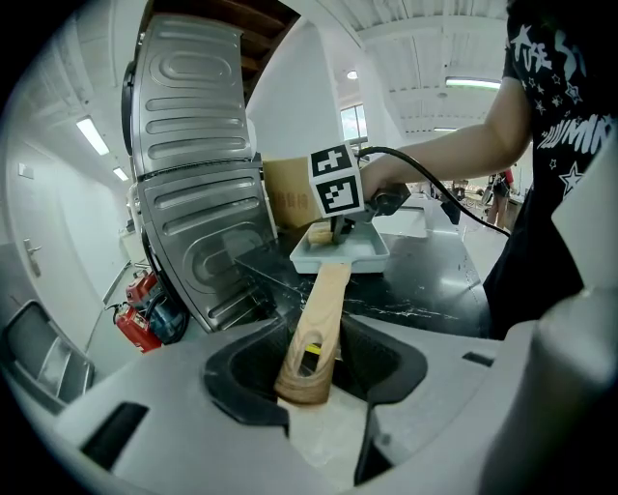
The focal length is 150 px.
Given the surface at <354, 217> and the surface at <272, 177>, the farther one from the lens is the surface at <272, 177>.
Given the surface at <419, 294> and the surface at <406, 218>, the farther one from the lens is the surface at <406, 218>.
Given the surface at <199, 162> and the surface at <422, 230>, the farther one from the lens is the surface at <199, 162>.
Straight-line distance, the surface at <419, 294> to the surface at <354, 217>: 14.6 cm.
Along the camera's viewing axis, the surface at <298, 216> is 86.2 cm out.
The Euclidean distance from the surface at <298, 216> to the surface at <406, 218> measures 57.5 cm.
